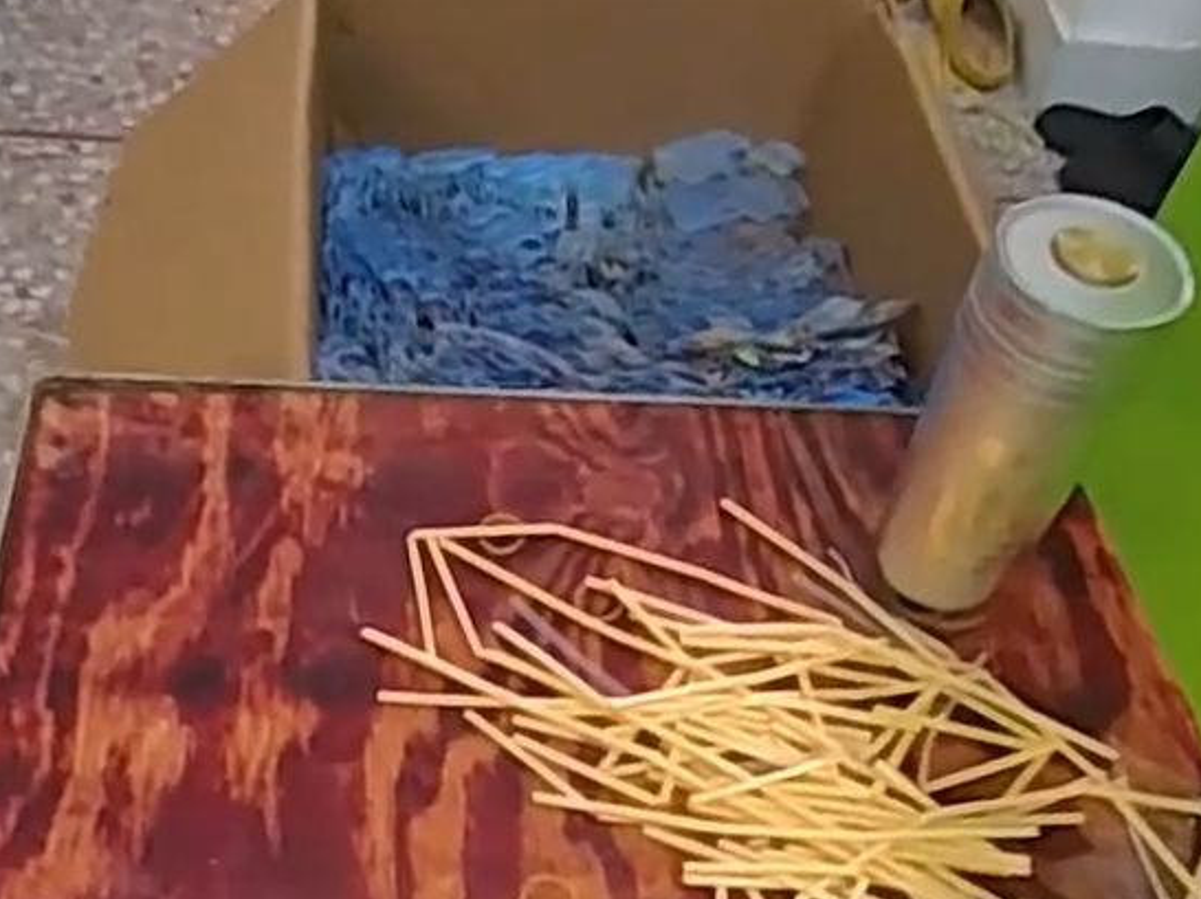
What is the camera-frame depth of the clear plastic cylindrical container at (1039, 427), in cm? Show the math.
Edge pixels: (1133, 211), (893, 593)
Physical size across the line of sight ≈ 17.7 cm
Size in pixels = sqrt((1133 - 893)^2 + (593 - 211)^2) = 451 px
Focal length ≈ 1470 px
Depth = focal length * physical size / size in pixels = 1470 * 17.7 / 451 = 57.7 cm
